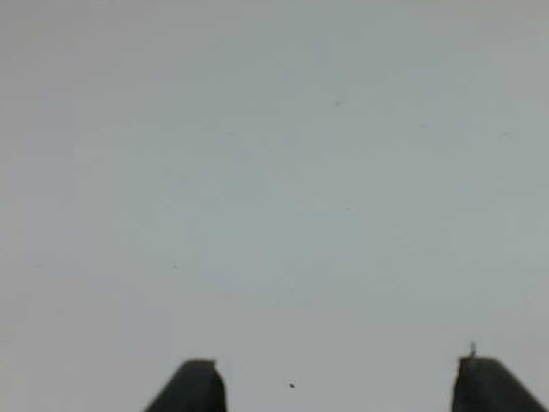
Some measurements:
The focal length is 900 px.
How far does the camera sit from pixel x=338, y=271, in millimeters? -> Approx. 310mm
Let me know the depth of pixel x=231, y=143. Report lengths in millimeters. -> Approx. 369mm
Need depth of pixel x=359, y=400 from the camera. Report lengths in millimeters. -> Approx. 270mm
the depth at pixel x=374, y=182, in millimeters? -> Approx. 343mm
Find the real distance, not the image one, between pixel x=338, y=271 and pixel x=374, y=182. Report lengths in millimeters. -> Approx. 49mm
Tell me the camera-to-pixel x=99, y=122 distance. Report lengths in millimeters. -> Approx. 387mm
